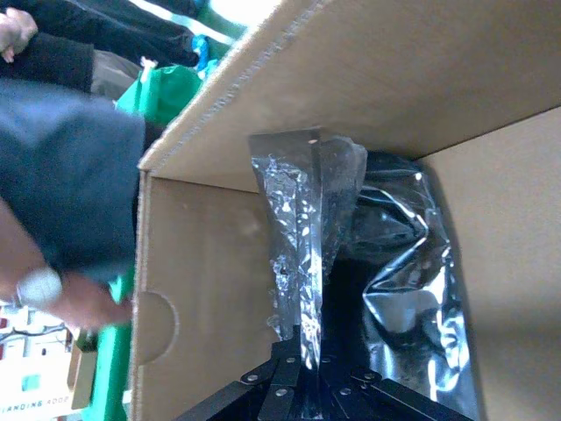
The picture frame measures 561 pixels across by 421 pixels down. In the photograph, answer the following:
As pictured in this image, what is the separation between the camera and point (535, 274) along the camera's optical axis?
178mm

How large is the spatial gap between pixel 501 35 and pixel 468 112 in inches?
2.25

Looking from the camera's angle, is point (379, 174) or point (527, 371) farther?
point (379, 174)

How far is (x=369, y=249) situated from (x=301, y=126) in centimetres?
9.8

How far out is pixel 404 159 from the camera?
22.9 centimetres

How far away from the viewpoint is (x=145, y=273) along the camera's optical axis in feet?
0.81

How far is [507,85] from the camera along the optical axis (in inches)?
6.09

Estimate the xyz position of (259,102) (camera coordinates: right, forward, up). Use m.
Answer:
(-0.010, 0.166, 0.052)

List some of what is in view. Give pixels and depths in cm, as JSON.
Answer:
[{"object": "packaging", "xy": [386, 281], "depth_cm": 22.4}]

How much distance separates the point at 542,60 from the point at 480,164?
0.252 feet

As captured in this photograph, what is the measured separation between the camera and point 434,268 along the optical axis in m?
0.21

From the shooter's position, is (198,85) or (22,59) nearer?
(198,85)

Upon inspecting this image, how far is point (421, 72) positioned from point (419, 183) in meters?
0.09

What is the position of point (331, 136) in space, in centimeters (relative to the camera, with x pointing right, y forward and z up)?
(3.1, 20.1, 4.2)

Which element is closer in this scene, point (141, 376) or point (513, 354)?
point (513, 354)

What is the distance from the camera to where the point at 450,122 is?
188 mm

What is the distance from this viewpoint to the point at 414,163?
0.23 meters

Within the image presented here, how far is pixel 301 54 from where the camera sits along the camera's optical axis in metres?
0.13
